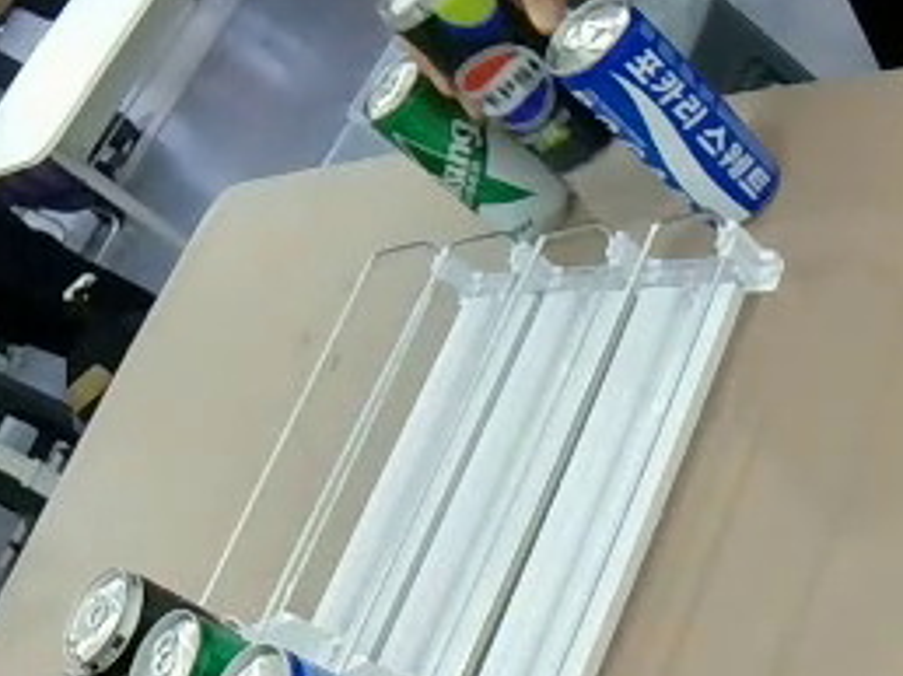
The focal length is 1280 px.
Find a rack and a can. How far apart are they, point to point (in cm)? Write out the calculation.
Rack: at (484, 513), depth ~ 66.5 cm
Can: at (617, 57), depth ~ 57.9 cm
Offset in the image plane ~ 22.6 cm
Depth offset = 66.5 - 57.9 = 8.6 cm
Total distance = sqrt(offset in the image plane**2 + depth offset**2) = sqrt(22.6**2 + 8.6**2) = 24.2 cm
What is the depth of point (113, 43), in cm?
192.5
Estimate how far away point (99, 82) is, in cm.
190.8
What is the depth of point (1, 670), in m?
1.032
